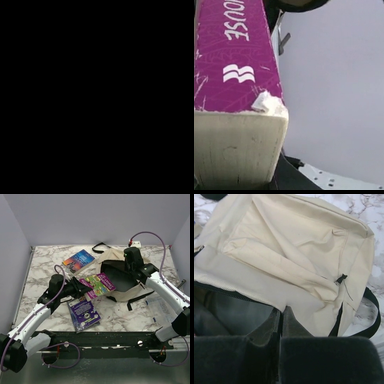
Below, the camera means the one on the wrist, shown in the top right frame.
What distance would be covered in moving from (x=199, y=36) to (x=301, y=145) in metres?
0.820

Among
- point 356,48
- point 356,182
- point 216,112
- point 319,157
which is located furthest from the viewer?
point 319,157

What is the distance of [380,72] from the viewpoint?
30.12 inches

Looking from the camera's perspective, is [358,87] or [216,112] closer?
[216,112]

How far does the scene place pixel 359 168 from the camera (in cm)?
83.4

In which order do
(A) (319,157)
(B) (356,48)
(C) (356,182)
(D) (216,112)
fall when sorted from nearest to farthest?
(D) (216,112) < (C) (356,182) < (B) (356,48) < (A) (319,157)

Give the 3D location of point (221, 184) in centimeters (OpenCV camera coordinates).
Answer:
(-2.0, 2.7, 8.0)

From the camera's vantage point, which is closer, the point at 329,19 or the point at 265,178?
the point at 265,178

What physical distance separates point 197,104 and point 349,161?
2.706 ft

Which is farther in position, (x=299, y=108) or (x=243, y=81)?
(x=299, y=108)

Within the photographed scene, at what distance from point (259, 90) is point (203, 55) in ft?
0.065

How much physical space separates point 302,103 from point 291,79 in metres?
0.080

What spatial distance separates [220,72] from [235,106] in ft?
0.041

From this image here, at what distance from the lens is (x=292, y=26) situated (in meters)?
0.804

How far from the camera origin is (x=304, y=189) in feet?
0.259

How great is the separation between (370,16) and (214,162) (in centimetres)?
74.5

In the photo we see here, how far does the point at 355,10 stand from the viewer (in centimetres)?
75.3

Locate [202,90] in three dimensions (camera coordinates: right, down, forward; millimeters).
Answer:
(-21, -1, 66)

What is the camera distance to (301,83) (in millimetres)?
834

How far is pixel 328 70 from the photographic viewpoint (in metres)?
0.805

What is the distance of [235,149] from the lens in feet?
0.230

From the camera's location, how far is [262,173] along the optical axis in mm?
79

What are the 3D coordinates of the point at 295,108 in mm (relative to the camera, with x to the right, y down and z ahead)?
(19, 43, 860)
